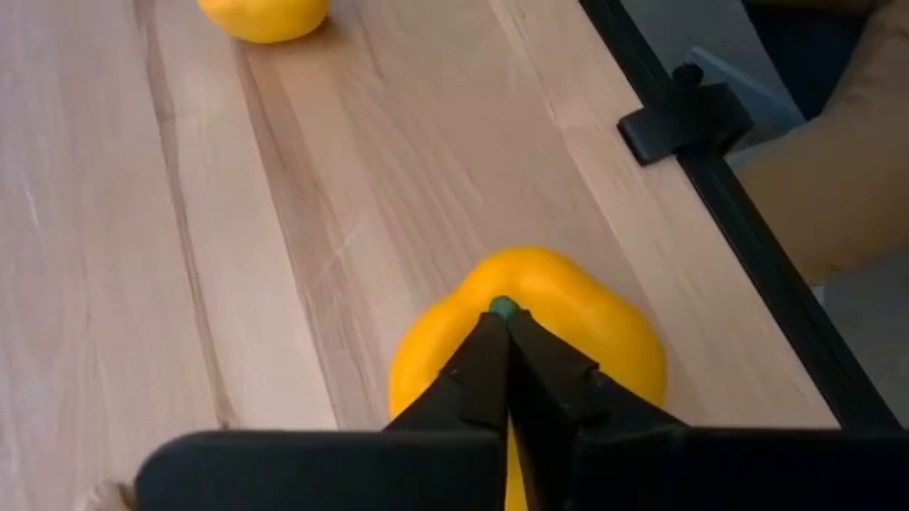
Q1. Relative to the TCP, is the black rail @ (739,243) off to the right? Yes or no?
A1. yes

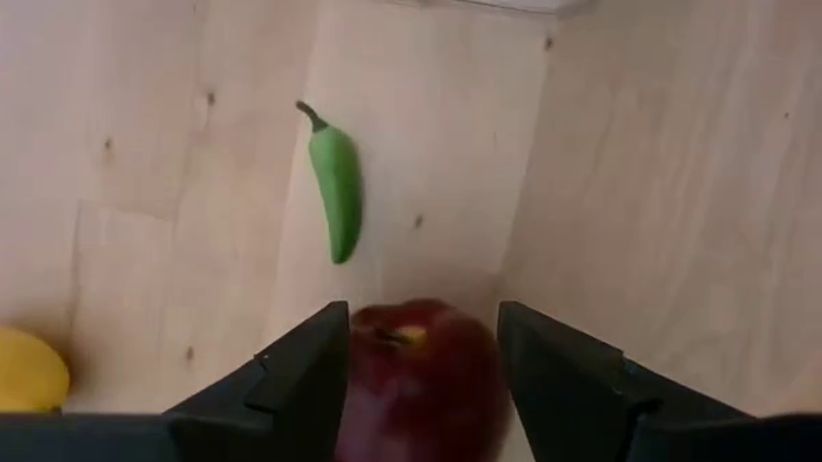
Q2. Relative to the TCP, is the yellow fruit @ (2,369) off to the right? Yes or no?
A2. no

